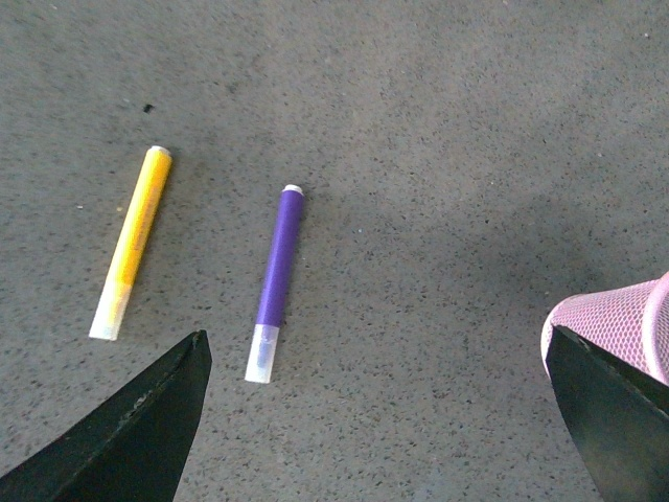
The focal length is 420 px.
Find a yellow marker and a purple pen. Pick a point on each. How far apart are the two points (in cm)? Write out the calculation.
Yellow marker: pixel (142, 208), depth ≈ 27.4 cm
Purple pen: pixel (277, 276), depth ≈ 27.4 cm
Difference across the image ≈ 10.0 cm
Depth difference = 27.4 − 27.4 = 0.0 cm
Total distance = √(difference across the image² + depth difference²) = √(10.0² + 0.0²) = 10.0 cm
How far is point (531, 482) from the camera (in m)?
0.267
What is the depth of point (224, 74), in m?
0.320
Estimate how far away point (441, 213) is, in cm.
30.7
